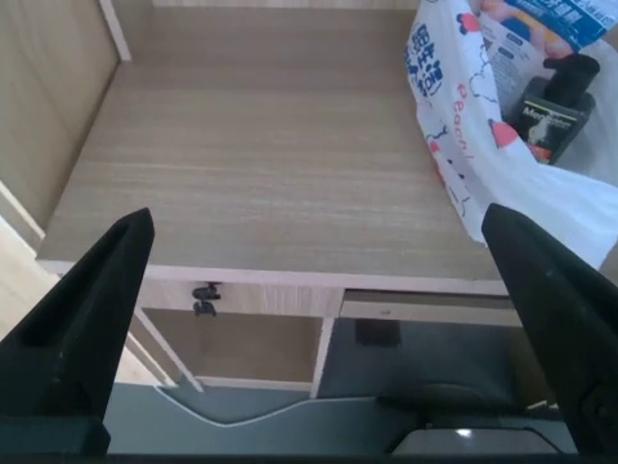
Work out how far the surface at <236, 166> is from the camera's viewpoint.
Close to 18.5 in.
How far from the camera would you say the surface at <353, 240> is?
The camera is 16.7 in from the surface at <353, 240>.
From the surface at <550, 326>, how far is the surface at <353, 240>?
Just about 12.7 in.
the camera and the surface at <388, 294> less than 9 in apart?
no
